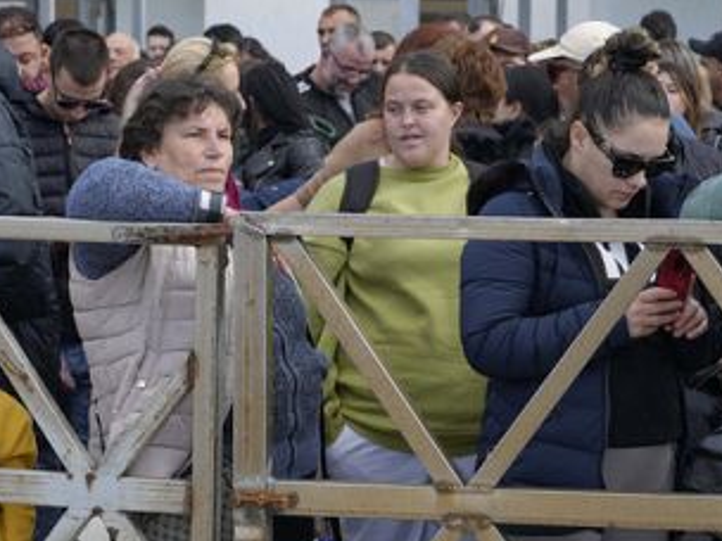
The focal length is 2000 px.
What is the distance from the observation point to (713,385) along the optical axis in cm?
510

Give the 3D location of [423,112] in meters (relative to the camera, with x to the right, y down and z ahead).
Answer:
(0.14, -0.36, 4.62)

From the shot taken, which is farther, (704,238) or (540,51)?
(540,51)

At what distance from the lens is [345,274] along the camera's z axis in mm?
4516

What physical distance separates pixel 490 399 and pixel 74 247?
94 cm

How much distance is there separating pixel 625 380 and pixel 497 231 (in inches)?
23.2

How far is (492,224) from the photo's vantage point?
12.5 ft

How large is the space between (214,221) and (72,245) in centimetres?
34

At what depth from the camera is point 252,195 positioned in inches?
244

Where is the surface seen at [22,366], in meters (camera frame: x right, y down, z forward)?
(-0.69, 0.20, 4.06)

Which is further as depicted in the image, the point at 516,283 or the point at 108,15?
the point at 108,15

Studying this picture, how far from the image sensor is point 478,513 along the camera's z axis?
12.8 feet

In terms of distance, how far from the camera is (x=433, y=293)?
4471 millimetres

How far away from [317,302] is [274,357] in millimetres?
254

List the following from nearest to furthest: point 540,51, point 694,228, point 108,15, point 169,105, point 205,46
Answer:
point 694,228 → point 169,105 → point 205,46 → point 540,51 → point 108,15

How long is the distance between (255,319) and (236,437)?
243 millimetres

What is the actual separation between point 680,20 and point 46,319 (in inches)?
608

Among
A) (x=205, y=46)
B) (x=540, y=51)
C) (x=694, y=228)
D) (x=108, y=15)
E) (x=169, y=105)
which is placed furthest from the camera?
(x=108, y=15)

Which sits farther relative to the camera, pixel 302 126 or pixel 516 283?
pixel 302 126

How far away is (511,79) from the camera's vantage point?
6480 mm

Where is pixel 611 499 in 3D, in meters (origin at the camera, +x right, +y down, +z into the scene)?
(0.48, 0.44, 3.86)

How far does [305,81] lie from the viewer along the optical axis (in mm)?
9017

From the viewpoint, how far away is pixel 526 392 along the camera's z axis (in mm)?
4144
